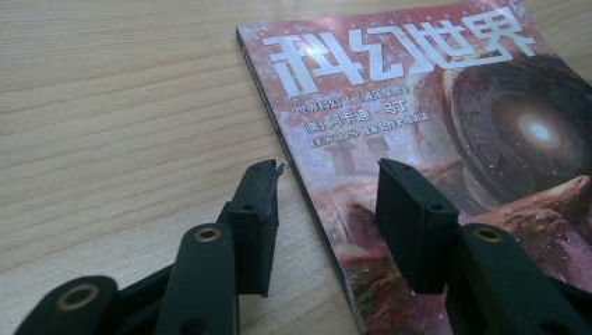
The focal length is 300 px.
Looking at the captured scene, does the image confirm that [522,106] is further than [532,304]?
Yes

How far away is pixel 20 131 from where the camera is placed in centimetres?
11.5

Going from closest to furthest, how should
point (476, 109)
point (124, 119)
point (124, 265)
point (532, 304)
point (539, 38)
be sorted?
point (532, 304) → point (124, 265) → point (124, 119) → point (476, 109) → point (539, 38)

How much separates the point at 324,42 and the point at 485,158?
0.096 m

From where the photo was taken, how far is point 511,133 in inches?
5.69

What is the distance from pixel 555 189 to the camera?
0.131 metres

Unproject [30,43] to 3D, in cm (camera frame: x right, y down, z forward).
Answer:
(-12.1, -5.6, 13.7)

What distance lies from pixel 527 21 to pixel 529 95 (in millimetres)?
74

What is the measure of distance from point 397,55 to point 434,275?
12.6 cm

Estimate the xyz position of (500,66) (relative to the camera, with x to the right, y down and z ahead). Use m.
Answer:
(0.117, -0.058, 0.172)

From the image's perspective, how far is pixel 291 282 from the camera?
10.2cm

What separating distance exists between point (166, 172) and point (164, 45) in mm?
73

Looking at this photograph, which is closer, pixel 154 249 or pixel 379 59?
pixel 154 249

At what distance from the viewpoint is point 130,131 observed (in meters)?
0.122

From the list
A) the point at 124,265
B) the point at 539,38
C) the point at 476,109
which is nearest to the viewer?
the point at 124,265

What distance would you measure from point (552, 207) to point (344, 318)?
3.96 inches

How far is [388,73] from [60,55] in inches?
6.09

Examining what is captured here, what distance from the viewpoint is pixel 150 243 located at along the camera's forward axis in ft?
0.334

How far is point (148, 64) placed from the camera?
0.464 ft

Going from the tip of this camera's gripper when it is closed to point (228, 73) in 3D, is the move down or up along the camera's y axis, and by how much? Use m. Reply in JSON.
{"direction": "up", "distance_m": 0.053}

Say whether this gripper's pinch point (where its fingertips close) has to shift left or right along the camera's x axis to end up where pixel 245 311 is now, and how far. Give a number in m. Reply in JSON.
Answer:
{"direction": "left", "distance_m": 0.026}

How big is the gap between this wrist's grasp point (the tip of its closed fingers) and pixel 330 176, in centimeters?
0.7

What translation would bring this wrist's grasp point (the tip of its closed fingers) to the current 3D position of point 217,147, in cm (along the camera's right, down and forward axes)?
(-4.2, -1.6, 1.1)

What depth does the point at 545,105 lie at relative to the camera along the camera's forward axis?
160 mm

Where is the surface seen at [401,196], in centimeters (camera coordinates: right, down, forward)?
(2.8, 0.7, 8.0)

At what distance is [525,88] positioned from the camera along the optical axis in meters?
0.165

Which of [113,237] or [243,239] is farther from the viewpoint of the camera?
[113,237]
